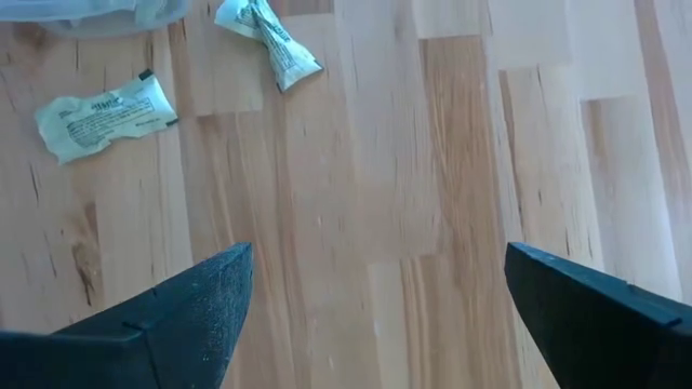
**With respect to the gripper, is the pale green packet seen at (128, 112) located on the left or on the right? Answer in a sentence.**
To bring the tool in line with the pale green packet seen at (128, 112), nudge it left.

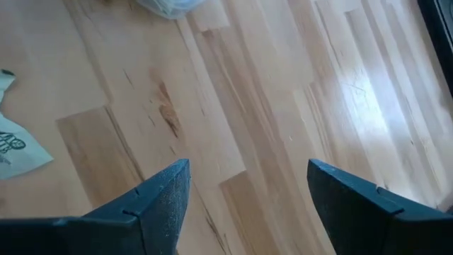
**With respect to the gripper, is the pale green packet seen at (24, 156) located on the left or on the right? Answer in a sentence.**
To bring the tool in line with the pale green packet seen at (24, 156), nudge it left.

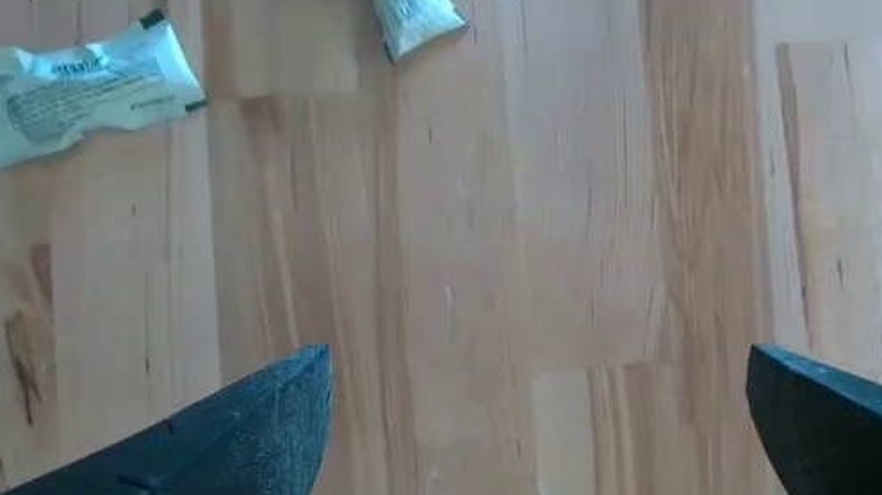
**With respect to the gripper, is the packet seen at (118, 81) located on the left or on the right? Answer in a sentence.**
To bring the tool in line with the packet seen at (118, 81), nudge it left.

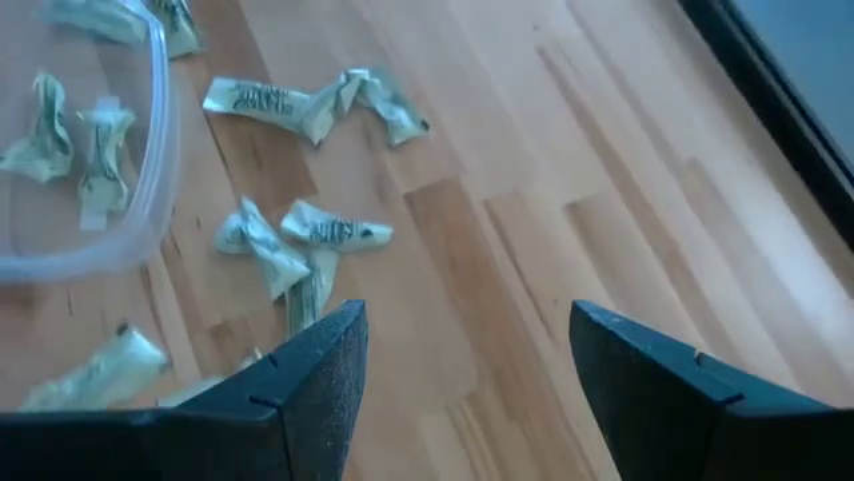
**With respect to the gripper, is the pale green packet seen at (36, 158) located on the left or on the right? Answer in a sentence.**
To bring the tool in line with the pale green packet seen at (36, 158), nudge it left.

